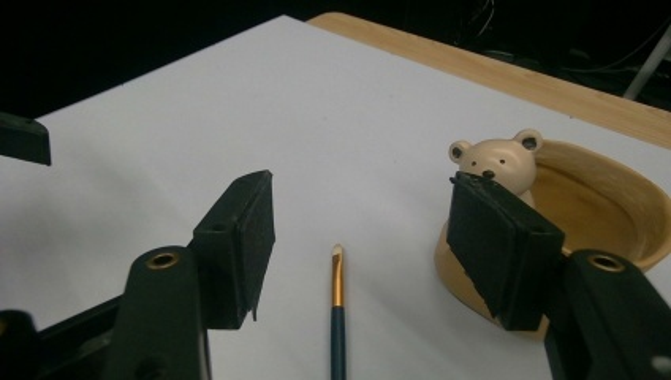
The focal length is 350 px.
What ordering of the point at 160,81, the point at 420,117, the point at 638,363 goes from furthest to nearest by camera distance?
the point at 160,81, the point at 420,117, the point at 638,363

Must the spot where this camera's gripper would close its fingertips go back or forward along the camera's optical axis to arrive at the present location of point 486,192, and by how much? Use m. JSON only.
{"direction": "back", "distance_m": 0.024}

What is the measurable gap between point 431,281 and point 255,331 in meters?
0.11

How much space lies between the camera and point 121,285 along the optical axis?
21.7cm

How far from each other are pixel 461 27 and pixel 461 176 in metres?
1.79

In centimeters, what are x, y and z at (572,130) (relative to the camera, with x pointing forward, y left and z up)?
(29.5, -20.5, 5.1)

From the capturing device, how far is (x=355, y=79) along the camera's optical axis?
0.37 meters

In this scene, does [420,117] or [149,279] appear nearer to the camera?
[149,279]

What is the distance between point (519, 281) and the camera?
0.07 m

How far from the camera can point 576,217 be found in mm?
184

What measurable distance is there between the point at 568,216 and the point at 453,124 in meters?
0.14

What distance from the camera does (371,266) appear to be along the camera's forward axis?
217 mm

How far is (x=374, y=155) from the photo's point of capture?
0.944 feet

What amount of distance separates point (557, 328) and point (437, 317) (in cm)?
13.1

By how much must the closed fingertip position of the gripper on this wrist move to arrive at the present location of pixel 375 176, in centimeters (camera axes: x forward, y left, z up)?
(15.8, -2.3, 1.7)

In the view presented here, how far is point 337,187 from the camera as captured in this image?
26.5 centimetres

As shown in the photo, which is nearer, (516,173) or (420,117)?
(516,173)

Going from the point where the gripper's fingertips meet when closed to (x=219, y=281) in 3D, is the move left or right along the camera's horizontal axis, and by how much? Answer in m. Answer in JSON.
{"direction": "left", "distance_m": 0.033}

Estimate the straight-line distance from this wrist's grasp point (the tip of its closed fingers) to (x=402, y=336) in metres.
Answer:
0.11

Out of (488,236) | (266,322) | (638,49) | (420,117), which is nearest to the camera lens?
(488,236)

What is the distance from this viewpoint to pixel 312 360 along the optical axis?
181 mm

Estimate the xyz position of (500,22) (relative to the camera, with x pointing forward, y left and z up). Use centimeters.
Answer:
(162.1, -78.7, 79.2)

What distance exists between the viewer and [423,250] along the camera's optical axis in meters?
0.22

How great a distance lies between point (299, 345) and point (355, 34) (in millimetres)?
436

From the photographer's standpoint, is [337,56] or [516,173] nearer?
[516,173]

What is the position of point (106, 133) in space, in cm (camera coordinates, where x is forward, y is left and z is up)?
(32.7, 21.9, 5.4)

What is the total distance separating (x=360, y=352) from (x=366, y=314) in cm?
2.1
